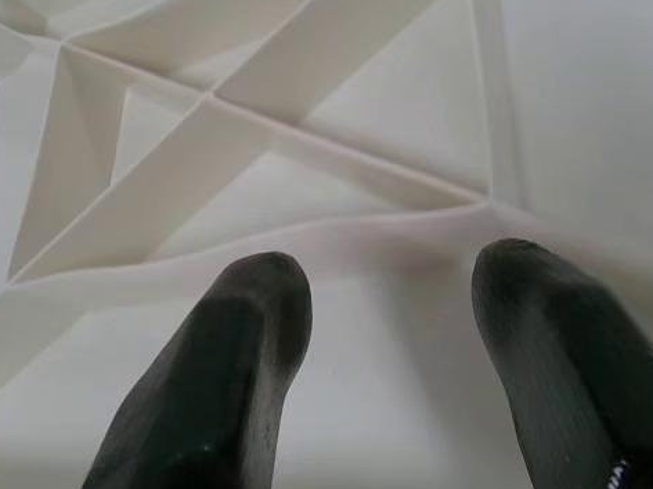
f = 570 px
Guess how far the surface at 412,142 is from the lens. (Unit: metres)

0.144m.

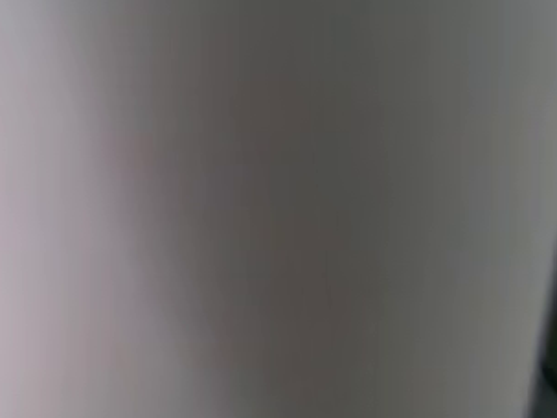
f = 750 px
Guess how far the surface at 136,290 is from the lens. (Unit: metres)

0.061m.

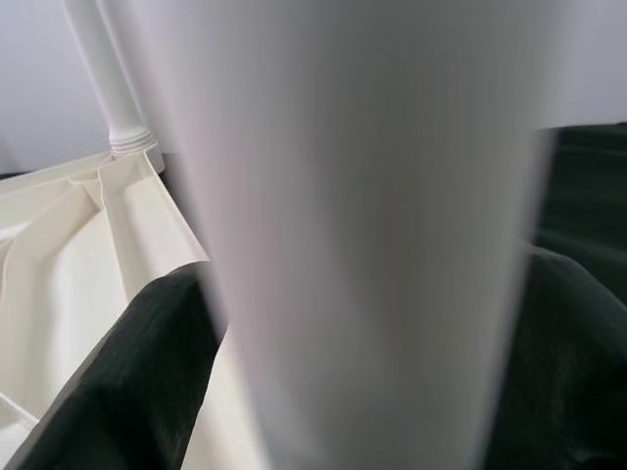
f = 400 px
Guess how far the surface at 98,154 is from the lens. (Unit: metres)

0.561m.

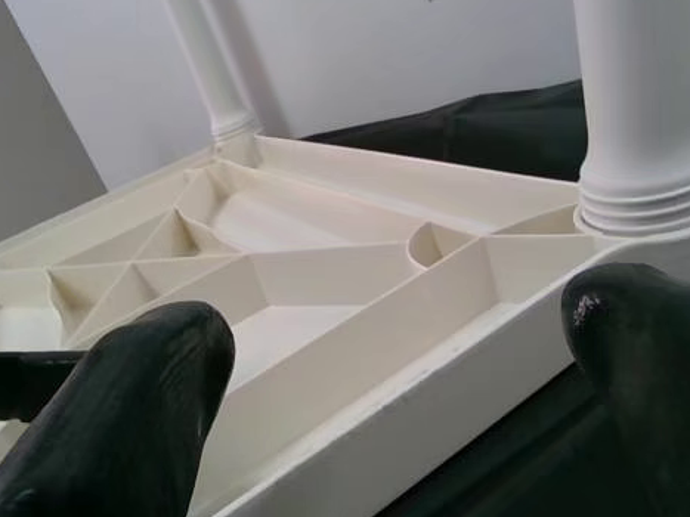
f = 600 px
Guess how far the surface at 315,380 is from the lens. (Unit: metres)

0.222m.

